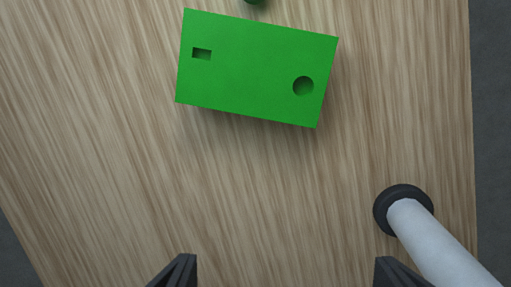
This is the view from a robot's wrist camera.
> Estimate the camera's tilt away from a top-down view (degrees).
18
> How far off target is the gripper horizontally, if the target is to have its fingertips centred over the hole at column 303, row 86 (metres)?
0.04
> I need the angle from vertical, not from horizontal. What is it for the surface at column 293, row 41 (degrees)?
90
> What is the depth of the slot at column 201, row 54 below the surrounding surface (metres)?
0.01
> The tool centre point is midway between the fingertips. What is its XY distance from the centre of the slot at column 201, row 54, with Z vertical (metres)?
0.11
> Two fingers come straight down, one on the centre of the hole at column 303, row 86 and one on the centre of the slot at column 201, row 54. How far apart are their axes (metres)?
0.13
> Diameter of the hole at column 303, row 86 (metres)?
0.03
